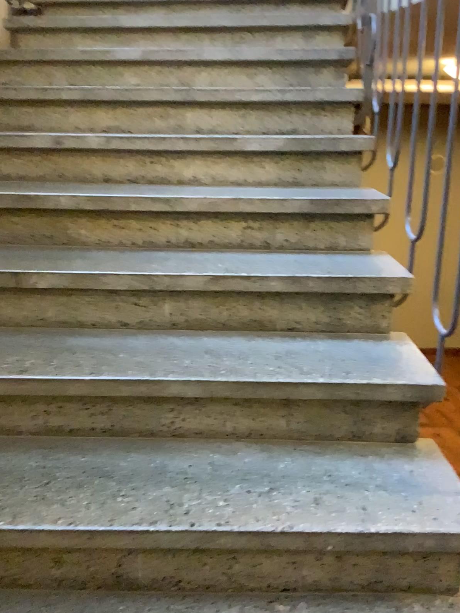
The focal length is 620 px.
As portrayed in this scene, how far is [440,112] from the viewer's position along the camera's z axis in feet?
4.66

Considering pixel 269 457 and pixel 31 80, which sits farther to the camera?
pixel 31 80

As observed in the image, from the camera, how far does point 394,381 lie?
1.38 m

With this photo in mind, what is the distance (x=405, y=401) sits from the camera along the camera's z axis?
137 cm

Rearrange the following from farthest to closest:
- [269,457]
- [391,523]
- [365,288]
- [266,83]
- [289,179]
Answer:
[266,83]
[289,179]
[365,288]
[269,457]
[391,523]

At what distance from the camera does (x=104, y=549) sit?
3.86 ft

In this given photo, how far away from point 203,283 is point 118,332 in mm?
260

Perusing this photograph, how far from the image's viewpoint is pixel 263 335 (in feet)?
5.39

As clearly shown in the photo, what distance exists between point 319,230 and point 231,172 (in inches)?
17.2

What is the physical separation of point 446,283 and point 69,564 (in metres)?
0.97

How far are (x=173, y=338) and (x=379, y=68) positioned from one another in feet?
3.79

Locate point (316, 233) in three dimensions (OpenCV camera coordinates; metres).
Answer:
(0.26, -0.22, 1.87)

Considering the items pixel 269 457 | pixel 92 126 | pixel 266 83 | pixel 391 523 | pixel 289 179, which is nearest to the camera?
pixel 391 523

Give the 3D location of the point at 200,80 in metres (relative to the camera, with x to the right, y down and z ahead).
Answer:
(-0.12, -0.93, 2.51)

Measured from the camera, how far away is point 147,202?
201 cm

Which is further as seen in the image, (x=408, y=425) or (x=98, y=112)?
(x=98, y=112)

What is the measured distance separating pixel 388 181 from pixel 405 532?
3.43ft

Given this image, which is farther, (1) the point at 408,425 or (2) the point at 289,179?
(2) the point at 289,179

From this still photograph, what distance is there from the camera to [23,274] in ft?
5.40

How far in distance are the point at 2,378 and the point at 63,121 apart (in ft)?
4.23

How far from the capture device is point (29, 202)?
202cm

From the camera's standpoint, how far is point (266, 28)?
2.85 m

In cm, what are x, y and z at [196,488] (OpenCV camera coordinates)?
(-7, 37, 124)
